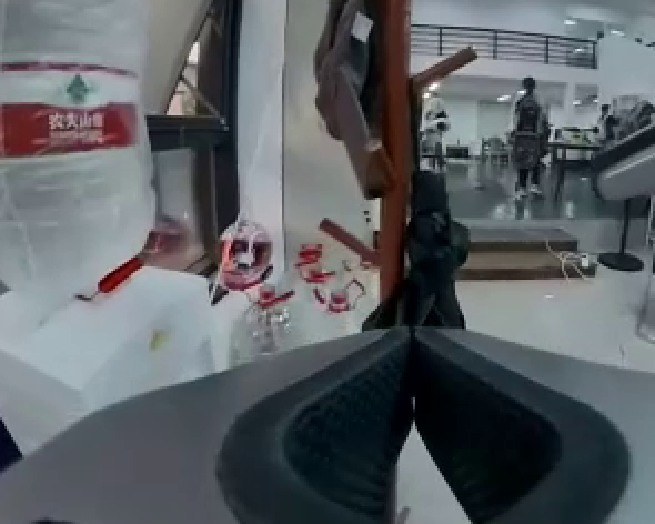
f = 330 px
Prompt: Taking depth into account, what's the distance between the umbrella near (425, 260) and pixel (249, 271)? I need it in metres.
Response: 1.293

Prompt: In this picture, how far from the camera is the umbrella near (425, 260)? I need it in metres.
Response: 0.369

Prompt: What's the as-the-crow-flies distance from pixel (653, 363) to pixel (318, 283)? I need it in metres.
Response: 1.659

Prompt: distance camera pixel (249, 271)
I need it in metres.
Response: 1.578

